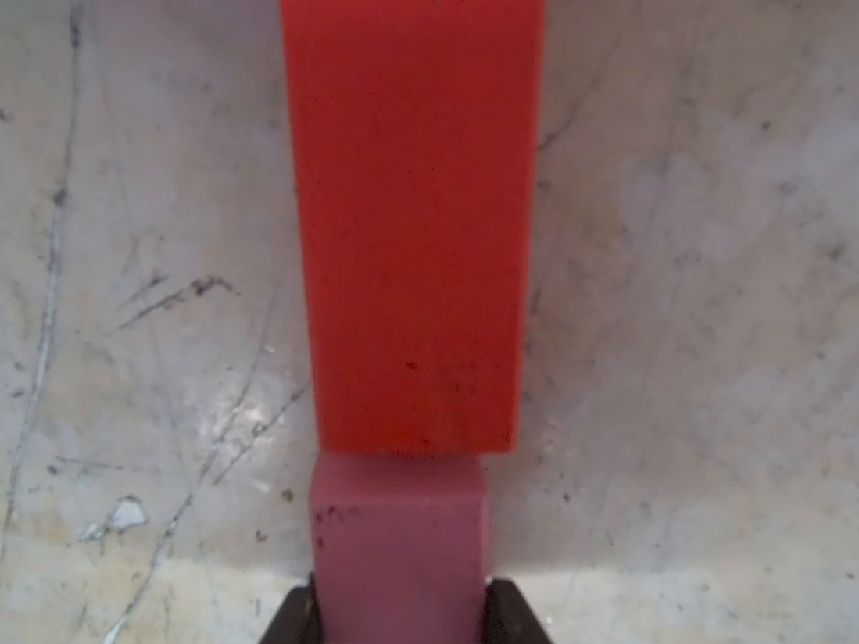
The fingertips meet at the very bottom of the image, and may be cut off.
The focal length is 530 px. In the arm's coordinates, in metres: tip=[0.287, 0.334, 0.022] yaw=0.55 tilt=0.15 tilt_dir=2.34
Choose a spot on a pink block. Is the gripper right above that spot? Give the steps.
Pink block: at (399, 509)
Going straight down, the gripper lands at: (395, 631)
Offset right in the image ≈ 0.000 m
Offset up in the image ≈ 0.029 m
Image right, in the arm's axes = (cos(yaw), sin(yaw)) = (cos(0.55), sin(0.55)) = (0.853, 0.523)
Image up, in the arm's axes = (-sin(yaw), cos(yaw)) = (-0.523, 0.853)
Move = offset right · image right + offset up · image up = 0.000 · (0.853, 0.523) + 0.029 · (-0.523, 0.853) = (-0.015, 0.025) m
Goal = tip + move = (0.287, 0.334) + (-0.015, 0.025) = (0.272, 0.359) m
Length of the move = √((-0.015)² + 0.025²) = 0.029 m
Lined up (within 0.02 m)? 0.029 ≥ 0.02, so no
